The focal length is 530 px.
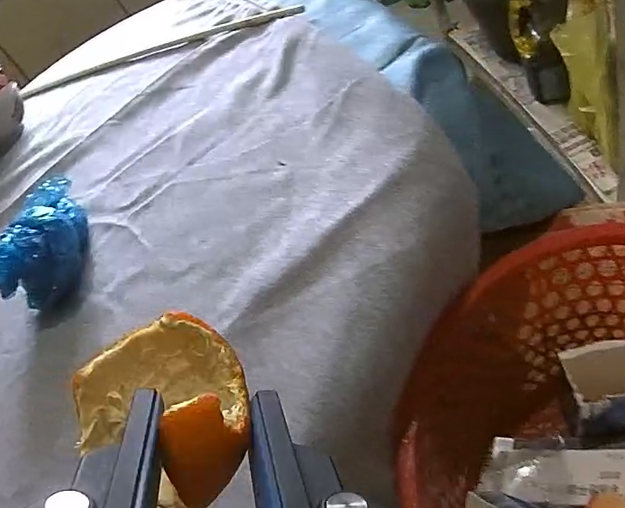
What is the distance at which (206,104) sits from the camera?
0.455 metres

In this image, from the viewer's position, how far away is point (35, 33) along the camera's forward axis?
1436 millimetres

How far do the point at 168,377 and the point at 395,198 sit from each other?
19.6cm

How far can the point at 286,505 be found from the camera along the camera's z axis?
7.9cm

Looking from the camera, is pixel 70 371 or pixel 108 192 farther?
pixel 108 192

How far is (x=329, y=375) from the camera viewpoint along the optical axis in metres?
0.244

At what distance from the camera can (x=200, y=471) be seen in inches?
4.08

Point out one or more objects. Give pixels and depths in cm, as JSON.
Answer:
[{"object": "orange peel", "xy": [168, 389], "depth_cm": 11.4}]

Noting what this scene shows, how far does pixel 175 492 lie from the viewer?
0.106 meters

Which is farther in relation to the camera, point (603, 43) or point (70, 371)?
point (603, 43)

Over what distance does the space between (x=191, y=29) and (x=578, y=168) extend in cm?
59.3

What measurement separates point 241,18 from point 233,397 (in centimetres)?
52.0

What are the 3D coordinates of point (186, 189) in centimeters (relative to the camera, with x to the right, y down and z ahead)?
(-9.3, -4.8, 38.5)

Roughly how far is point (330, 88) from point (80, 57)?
1.810ft

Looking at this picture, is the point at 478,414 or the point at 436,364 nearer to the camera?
the point at 436,364

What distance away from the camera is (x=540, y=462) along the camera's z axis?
0.314 m

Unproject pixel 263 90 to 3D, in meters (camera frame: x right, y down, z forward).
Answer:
(-0.038, -0.136, 0.428)

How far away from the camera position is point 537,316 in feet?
1.073
